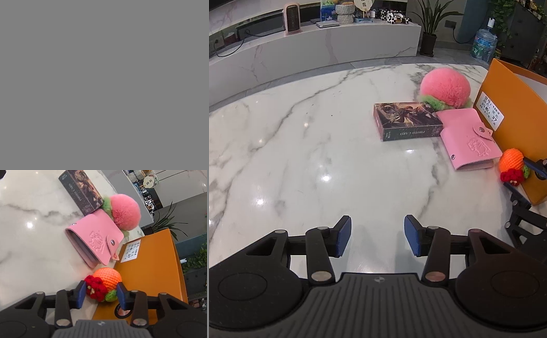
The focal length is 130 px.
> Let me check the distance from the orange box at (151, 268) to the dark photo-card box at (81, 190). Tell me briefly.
Close to 16.5 centimeters.
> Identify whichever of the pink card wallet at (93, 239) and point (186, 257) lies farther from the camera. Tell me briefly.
Point (186, 257), by depth.
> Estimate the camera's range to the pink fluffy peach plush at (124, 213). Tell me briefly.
Estimated at 23.8 centimeters.
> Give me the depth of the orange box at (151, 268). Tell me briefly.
18.4 centimeters from the camera.
